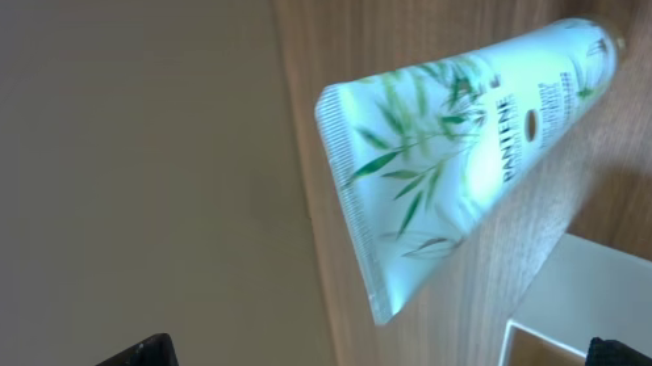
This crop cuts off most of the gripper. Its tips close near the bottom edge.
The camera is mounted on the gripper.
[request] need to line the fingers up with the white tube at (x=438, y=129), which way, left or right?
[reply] I'd say right.
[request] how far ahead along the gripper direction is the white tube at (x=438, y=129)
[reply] Close to 5.8 cm.
